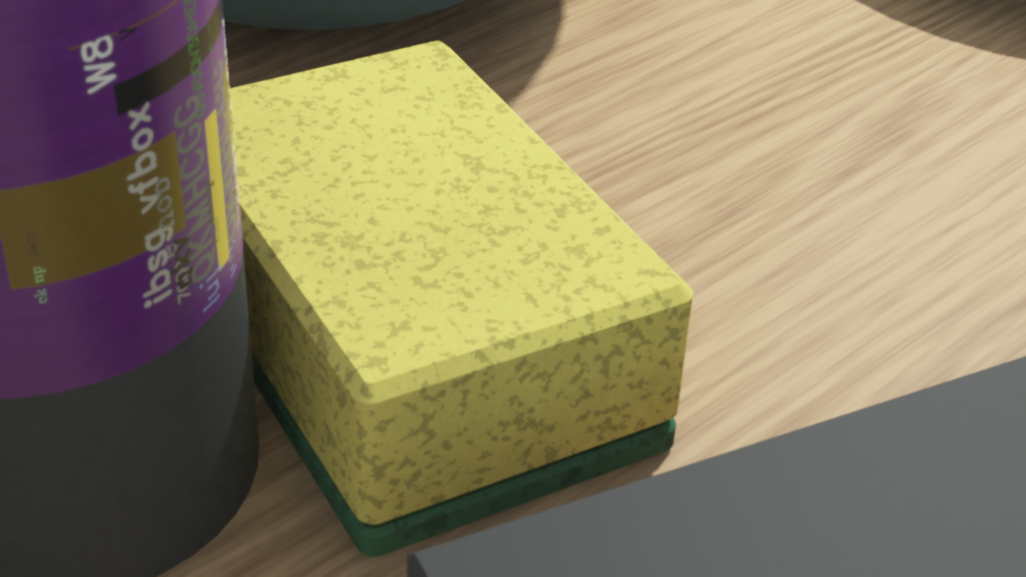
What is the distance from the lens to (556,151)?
13.14 inches

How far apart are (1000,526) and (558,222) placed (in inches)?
3.22

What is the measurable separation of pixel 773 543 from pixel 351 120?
10.9 cm

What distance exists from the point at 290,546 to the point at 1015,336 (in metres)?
0.136

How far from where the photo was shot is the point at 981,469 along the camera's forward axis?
0.226m

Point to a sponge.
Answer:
(442, 298)

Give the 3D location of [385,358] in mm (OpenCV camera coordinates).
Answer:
(-18, 10, 228)

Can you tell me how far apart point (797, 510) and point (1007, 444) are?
1.38 inches

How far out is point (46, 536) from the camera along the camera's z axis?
22.5 cm

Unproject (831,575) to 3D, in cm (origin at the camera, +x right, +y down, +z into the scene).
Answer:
(4.1, 3.7, 21.0)

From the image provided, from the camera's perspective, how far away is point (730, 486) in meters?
0.222

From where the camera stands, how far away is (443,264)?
246 mm

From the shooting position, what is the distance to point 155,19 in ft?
0.627

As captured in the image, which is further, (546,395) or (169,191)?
(546,395)

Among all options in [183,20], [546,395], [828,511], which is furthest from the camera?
[546,395]

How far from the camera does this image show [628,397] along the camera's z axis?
250mm

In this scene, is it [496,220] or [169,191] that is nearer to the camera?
[169,191]

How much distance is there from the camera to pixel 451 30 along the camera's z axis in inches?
14.69
